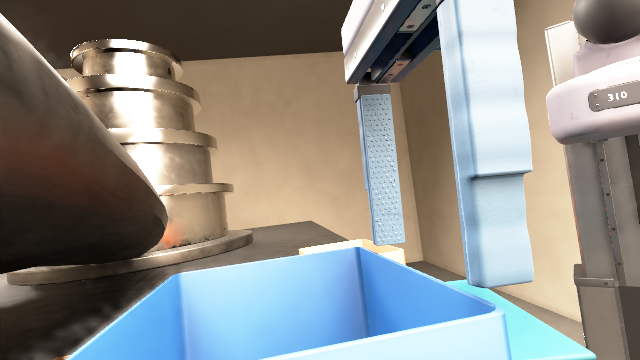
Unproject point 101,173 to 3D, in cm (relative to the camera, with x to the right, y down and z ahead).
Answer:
(-32.7, -1.0, 50.3)

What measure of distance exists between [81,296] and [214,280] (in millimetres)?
812

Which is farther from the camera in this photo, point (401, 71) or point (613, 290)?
point (613, 290)

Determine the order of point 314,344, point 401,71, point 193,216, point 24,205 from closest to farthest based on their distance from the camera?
1. point 401,71
2. point 314,344
3. point 24,205
4. point 193,216

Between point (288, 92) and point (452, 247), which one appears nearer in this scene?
point (452, 247)

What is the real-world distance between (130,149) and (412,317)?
1406 mm

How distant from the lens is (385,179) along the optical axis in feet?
0.87

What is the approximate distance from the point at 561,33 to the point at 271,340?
2.338 feet

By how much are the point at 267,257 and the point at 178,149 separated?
668 mm

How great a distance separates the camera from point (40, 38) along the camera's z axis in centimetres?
322.7

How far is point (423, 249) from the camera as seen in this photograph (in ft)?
13.96

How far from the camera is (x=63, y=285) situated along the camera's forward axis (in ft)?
3.53

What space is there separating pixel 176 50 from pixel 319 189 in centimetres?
229.3

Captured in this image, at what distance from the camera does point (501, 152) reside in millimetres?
130

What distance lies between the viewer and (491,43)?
0.13 m

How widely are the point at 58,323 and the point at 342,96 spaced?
3.98 m

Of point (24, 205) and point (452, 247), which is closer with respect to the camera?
point (24, 205)

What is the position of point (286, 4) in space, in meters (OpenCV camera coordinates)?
(-0.316, -1.653, 3.161)

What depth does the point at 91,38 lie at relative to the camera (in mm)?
3334

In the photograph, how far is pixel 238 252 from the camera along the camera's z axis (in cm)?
135.2

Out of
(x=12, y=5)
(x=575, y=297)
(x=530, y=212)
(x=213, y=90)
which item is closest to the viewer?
(x=575, y=297)

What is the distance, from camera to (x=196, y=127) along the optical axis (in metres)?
4.04

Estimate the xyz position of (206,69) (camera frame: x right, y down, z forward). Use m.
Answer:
(-1.389, -1.352, 4.107)
